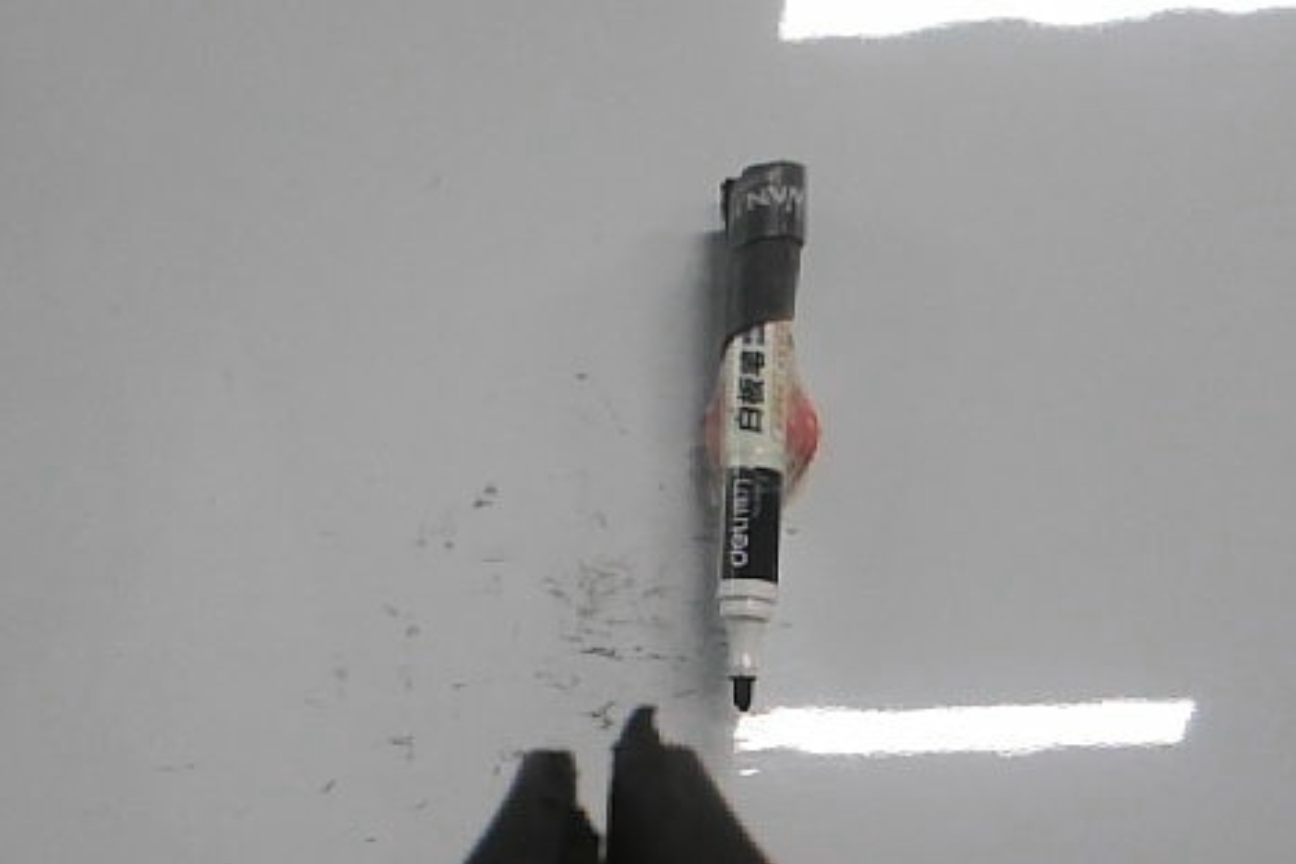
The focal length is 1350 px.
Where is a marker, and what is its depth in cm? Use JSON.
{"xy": [760, 419], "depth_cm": 33.0}
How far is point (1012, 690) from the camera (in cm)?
34.1
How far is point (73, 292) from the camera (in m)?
0.363
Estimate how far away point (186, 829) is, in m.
0.338
